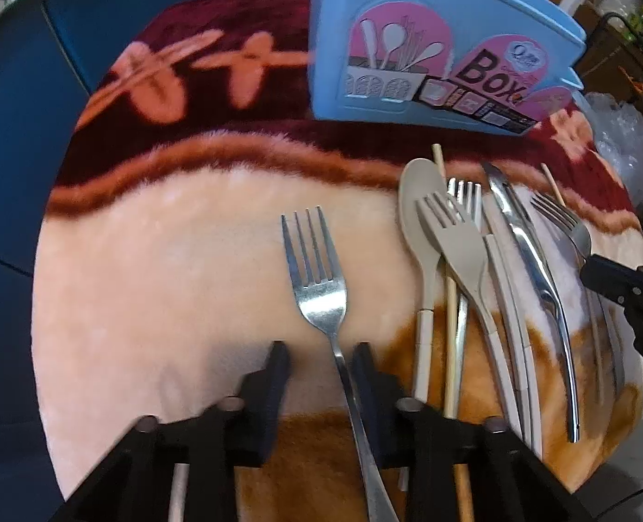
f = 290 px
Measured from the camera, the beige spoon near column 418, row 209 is 5.3 inches away.
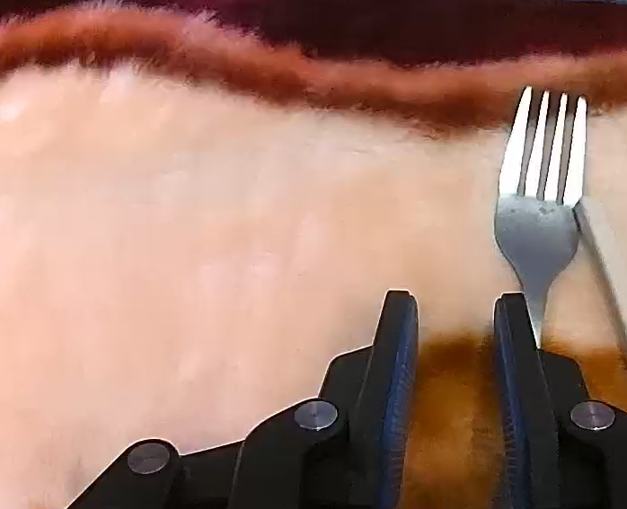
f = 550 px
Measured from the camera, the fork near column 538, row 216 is 5.4 inches away.
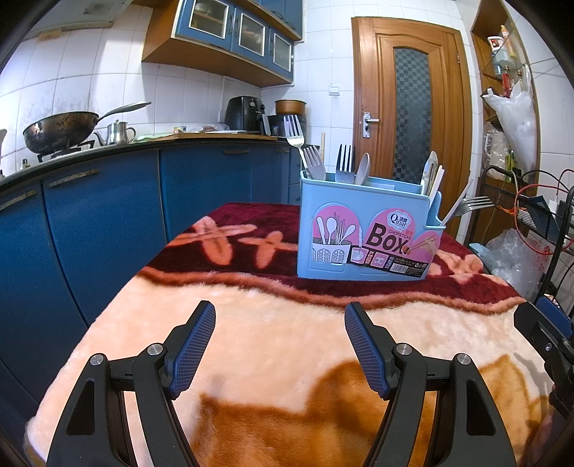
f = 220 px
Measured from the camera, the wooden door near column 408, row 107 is 41.7 inches away.
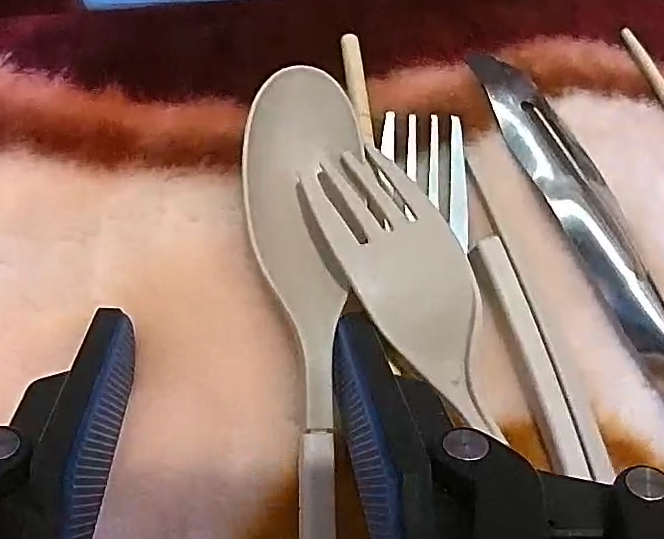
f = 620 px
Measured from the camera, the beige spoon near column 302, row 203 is 5.2 inches away.
